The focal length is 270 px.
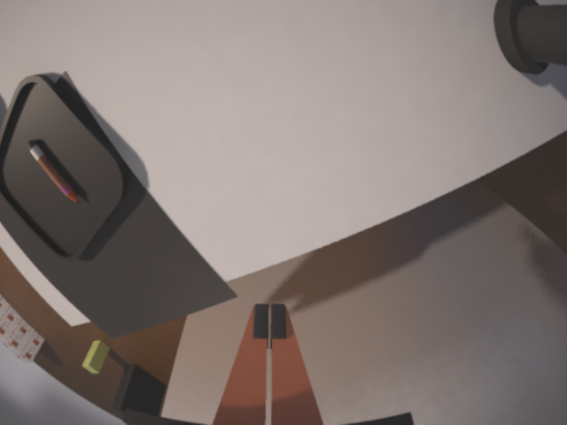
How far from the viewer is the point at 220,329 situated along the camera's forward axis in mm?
636

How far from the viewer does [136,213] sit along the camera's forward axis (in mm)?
244

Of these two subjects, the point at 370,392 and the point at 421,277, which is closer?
the point at 370,392

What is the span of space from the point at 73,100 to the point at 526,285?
2.413ft

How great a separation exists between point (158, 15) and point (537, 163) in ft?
6.406

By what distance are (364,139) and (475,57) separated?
14.7 centimetres

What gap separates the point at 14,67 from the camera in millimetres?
149

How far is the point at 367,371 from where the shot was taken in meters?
0.400

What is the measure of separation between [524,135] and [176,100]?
0.373 metres

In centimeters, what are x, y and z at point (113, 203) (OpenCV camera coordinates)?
(-16.6, -0.9, 22.4)

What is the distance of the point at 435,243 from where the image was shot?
56.4 cm

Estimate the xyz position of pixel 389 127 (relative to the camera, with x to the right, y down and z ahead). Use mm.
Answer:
(94, -74, 215)

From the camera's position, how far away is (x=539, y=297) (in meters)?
0.316

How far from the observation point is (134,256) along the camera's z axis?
0.271 metres

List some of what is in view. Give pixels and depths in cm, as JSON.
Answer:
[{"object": "pen", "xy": [51, 170], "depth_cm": 20.1}, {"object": "tray", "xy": [69, 156], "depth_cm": 20.4}]

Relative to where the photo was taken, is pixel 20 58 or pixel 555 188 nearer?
pixel 20 58

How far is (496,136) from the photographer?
8.56 inches

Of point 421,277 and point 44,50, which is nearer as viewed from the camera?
point 44,50
